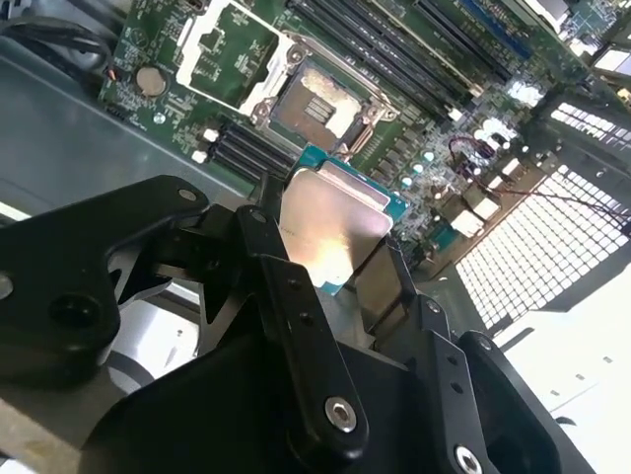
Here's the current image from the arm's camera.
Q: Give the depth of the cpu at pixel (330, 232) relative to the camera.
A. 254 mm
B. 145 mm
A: B
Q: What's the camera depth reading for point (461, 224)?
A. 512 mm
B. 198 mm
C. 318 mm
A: C
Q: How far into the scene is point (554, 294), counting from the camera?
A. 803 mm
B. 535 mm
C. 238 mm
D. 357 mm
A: C
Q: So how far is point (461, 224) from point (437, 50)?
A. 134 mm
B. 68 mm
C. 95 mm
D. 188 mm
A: A
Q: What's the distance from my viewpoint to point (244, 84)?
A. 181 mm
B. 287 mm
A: B
